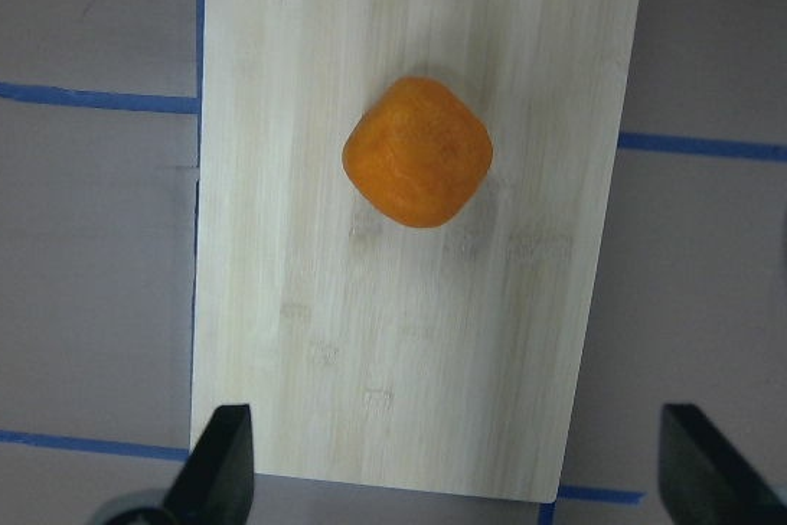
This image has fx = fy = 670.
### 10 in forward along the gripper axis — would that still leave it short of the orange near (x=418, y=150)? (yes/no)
No.

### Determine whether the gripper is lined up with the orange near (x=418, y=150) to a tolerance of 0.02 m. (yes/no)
No.

